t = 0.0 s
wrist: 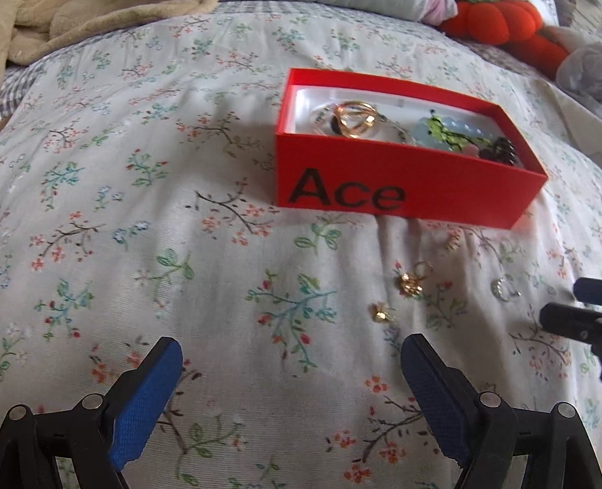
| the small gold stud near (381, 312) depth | 15.2 cm |
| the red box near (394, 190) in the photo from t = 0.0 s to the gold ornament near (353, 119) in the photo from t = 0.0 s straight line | 5.3 cm |
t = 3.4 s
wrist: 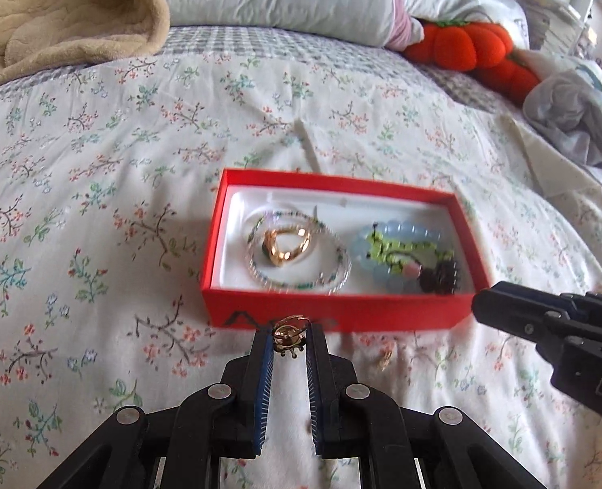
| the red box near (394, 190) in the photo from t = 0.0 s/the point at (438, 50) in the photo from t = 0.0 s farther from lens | the point at (438, 50) in the photo from t = 0.0 s |
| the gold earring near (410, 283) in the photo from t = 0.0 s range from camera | 16.5 cm |
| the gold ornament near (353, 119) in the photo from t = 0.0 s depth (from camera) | 17.8 cm |
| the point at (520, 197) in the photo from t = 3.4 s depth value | 34.6 cm |
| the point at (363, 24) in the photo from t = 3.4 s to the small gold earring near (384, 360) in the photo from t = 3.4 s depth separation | 34.8 cm |
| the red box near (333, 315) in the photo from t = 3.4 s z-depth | 16.9 cm |
